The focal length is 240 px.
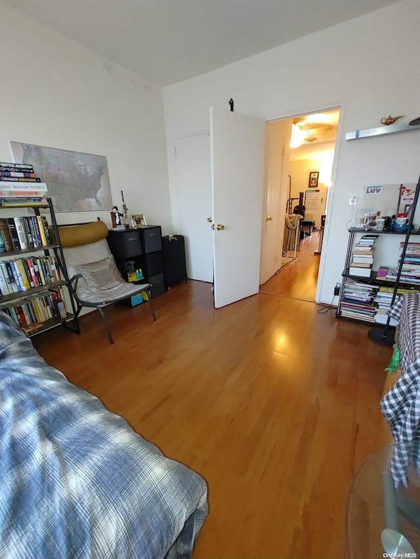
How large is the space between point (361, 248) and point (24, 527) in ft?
8.62

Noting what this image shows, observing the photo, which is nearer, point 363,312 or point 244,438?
point 244,438

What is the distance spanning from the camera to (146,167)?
323 cm

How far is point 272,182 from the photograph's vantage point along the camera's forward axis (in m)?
3.32

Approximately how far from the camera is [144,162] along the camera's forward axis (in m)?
3.19

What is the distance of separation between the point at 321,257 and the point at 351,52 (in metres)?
1.87

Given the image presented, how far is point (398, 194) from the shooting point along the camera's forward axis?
2145mm

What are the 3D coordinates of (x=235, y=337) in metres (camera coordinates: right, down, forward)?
(0.23, 0.54, 2.21)

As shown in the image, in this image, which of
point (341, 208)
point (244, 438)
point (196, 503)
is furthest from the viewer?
point (341, 208)

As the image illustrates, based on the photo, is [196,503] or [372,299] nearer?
[196,503]

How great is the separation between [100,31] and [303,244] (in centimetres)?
591

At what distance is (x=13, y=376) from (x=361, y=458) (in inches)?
64.4

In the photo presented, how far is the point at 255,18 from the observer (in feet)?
6.74

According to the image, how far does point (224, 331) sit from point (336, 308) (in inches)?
54.0

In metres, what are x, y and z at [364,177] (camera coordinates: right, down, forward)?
(1.48, -0.98, 2.29)

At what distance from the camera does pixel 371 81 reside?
6.89 feet

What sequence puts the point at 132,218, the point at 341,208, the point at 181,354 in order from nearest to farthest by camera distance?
the point at 181,354 < the point at 341,208 < the point at 132,218

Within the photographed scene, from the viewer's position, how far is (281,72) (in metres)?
2.47

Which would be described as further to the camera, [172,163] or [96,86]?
[172,163]

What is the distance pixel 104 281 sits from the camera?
8.16 feet

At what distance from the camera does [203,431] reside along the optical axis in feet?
4.37

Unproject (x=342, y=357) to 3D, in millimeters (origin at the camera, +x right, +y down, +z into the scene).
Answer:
(1057, 621, 1896)

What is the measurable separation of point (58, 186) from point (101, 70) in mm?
1366
